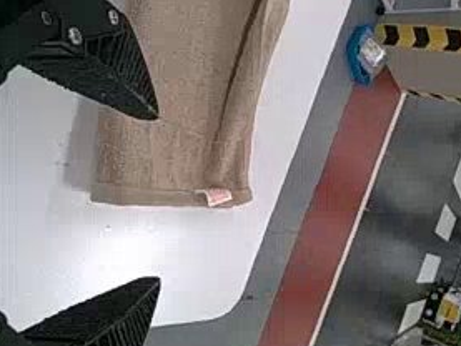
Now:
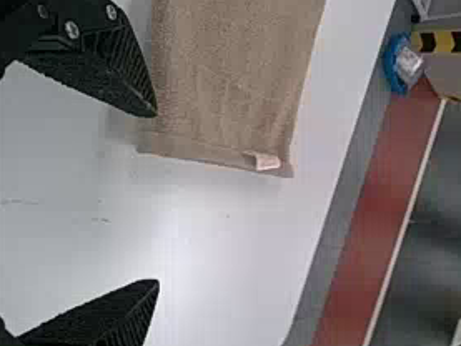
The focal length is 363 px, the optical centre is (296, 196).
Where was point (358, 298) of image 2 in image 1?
[313, 281]
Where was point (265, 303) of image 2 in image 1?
[220, 264]
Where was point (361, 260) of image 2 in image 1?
[318, 244]
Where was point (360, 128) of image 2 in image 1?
[322, 115]
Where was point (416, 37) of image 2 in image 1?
[380, 29]
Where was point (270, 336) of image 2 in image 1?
[224, 297]
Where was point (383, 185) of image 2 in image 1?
[342, 172]
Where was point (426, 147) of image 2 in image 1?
[385, 138]
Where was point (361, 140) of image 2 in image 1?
[323, 127]
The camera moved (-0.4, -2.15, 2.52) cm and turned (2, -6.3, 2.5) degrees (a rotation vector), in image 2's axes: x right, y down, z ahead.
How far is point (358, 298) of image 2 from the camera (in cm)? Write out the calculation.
In image 1: (313, 281)
Lens distortion: small
Without the rotation = (313, 281) rotated by (-2, 6.3, -2.5) degrees = (358, 294)
Shift in y = 294 - 298 = -4 px, too small to triangulate
Depth: about 261.8 cm
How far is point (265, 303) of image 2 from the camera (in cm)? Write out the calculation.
In image 1: (220, 264)
Lens distortion: small
Without the rotation = (220, 264) rotated by (-2, 6.3, -2.5) degrees = (264, 278)
Shift in y = 278 - 303 = -25 px
Pixels from centre = 278 - 196 = 82 px
Depth = (focal length * move down - pixels from centre * move ahead) / shift = (363 * (-2.15) - 82 * 2.52) / (-25) = (-780.45 - 206.64) / (-25) = -987.09 / (-25) = 39.5 cm
